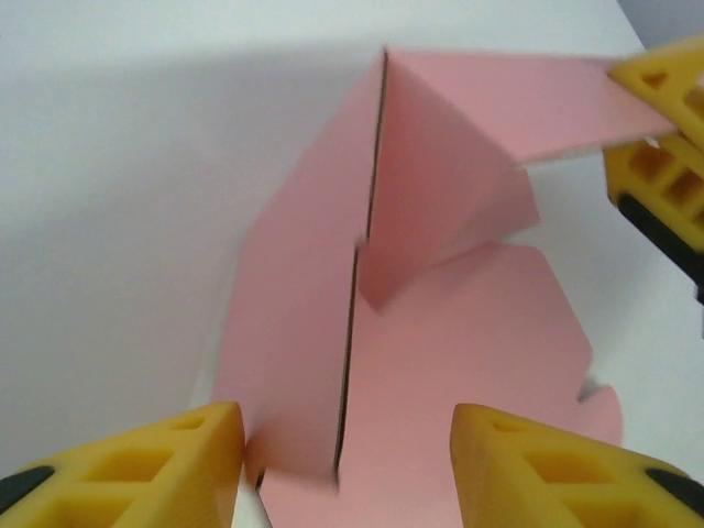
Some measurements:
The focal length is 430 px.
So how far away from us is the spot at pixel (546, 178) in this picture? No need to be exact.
Approximately 32 cm.
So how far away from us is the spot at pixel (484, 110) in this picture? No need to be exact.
Approximately 9 cm.
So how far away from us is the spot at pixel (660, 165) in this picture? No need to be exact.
Approximately 13 cm.
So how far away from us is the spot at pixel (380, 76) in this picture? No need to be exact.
Approximately 9 cm.
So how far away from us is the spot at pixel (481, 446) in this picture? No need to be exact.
Approximately 8 cm.
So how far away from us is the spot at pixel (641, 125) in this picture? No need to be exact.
Approximately 11 cm.
